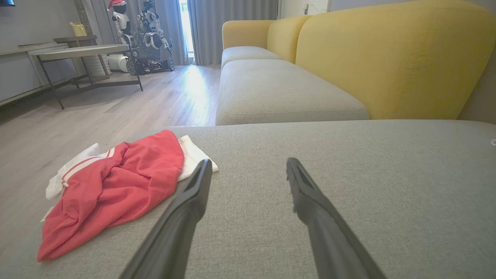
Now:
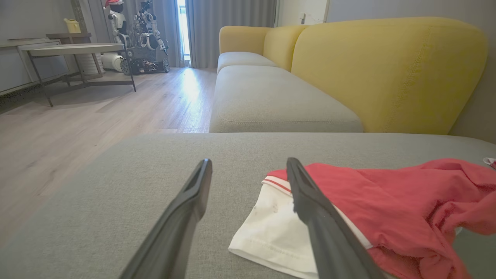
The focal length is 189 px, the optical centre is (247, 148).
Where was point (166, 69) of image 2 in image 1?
[170, 68]
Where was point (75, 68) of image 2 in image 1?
[83, 70]
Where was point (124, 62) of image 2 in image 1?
[130, 63]
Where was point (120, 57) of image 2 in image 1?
[125, 58]
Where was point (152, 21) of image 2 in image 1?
[155, 20]
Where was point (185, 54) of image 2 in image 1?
[189, 52]
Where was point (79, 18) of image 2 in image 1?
[84, 21]
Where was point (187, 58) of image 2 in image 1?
[191, 55]
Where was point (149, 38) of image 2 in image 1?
[153, 38]
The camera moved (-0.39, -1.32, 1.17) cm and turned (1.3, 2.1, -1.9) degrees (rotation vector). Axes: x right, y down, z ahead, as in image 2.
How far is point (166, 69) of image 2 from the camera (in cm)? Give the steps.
Same point in image 1: (170, 68)
Lens distortion: small
With the camera's turn undone = (170, 68) rotated by (-1.3, -2.1, 1.9) degrees = (165, 69)
Disparity in x = 165 − 166 = -1 px, too small to triangulate
Estimated depth ≈ 305.0 cm
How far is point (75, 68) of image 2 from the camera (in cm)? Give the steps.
Same point in image 1: (83, 70)
Lens distortion: too large to triangulate
Estimated depth ≈ 220.9 cm
